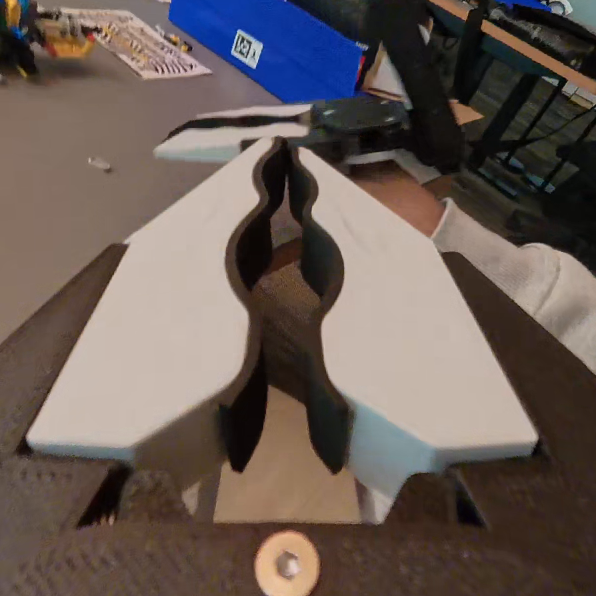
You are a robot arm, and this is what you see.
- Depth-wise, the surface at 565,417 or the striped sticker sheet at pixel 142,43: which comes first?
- The surface at 565,417
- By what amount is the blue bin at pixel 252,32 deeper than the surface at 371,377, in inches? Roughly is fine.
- Approximately 20 inches
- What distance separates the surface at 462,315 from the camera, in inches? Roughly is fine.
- Approximately 3 inches
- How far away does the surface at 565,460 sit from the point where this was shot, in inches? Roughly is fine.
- Approximately 3 inches
